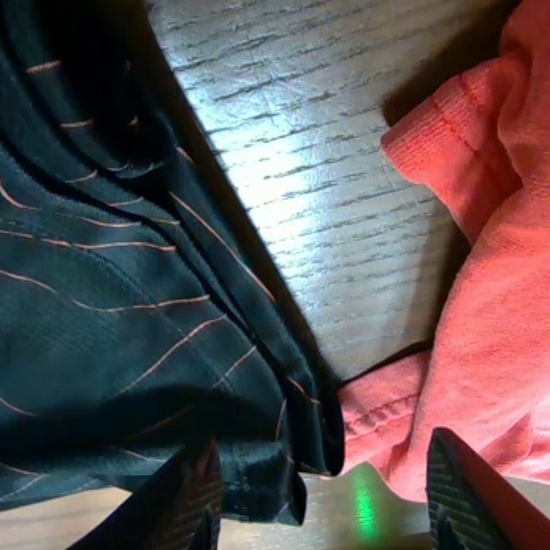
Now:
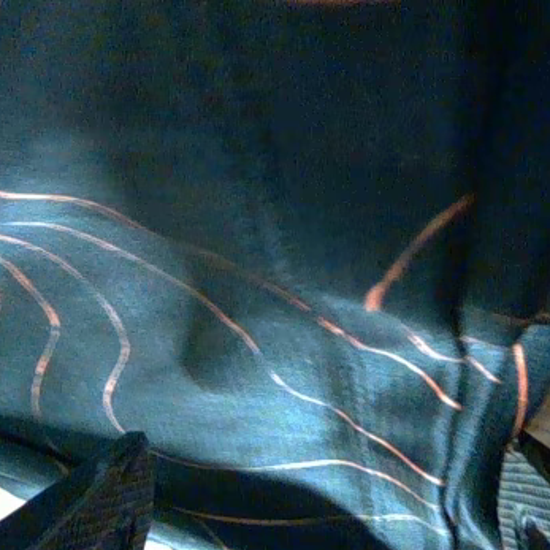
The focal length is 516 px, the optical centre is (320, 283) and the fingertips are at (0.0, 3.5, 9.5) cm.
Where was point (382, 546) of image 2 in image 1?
[239, 397]
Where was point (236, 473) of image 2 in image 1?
[119, 399]
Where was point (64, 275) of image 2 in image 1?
out of view
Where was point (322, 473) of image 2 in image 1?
[166, 367]
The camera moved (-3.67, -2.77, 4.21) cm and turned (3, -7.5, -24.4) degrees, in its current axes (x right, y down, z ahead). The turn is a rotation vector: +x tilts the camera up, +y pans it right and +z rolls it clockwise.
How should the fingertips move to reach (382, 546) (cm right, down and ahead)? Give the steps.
Same point in image 1: (239, 397)
Lens distortion: small
Without the rotation = (239, 397) rotated by (-3, 7.5, 24.4) degrees = (260, 393)
Parallax in y = 393 - 546 = -153 px
Pixels from centre = 393 - 283 = 110 px
Depth = (focal length · move down - pixels from centre · move ahead) / parallax = (516 · (-2.77) - 110 · 4.21) / (-153) = (-1429.32 - 463.1) / (-153) = -1892.42 / (-153) = 12.4 cm
Right of the camera = (x - centre x) · depth / focal length = (382 - 320) · 12.4 / 516 = 1.5 cm
Down from the camera = (y - centre y) · depth / focal length = (546 - 283) · 12.4 / 516 = 6.3 cm
From the fingertips = (right, down, depth) - fingertips = (1.5, 6.3, 12.4) - (0.0, 3.5, 9.5) = (1.5, 2.8, 2.9) cm
Between the fingers? no
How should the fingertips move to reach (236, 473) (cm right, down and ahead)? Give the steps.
Same point in image 1: (119, 399)
Lens distortion: small
Without the rotation = (119, 399) rotated by (-3, 7.5, 24.4) degrees = (156, 344)
Parallax in y = 344 - 473 = -129 px
Pixels from centre = 344 - 283 = 61 px
Depth = (focal length · move down - pixels from centre · move ahead) / parallax = (516 · (-2.77) - 61 · 4.21) / (-129) = (-1429.32 - 256.81) / (-129) = -1686.13 / (-129) = 13.1 cm
Right of the camera = (x - centre x) · depth / focal length = (236 - 320) · 13.1 / 516 = -2.1 cm
Down from the camera = (y - centre y) · depth / focal length = (473 - 283) · 13.1 / 516 = 4.8 cm
From the fingertips = (right, down, depth) - fingertips = (-2.1, 4.8, 13.1) - (0.0, 3.5, 9.5) = (-2.1, 1.3, 3.6) cm
Between the fingers? no
